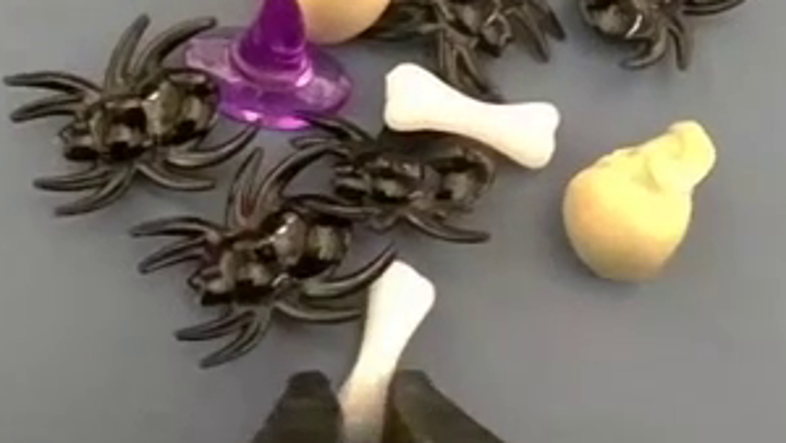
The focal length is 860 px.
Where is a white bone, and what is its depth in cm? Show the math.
Position in the image: (425, 106)
Endpoints: (387, 92), (554, 138)
Span in the image = sqrt((554 - 387)**2 + (138 - 92)**2) = 173 px
Real span ~ 2.4 cm
Distance from the camera = focal length * real span / span in the image = 860 * 2.4 / 173 = 11.9 cm
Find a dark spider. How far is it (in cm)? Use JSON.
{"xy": [140, 116], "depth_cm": 11.5}
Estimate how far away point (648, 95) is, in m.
0.124
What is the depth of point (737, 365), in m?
0.114
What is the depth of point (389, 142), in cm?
11.7
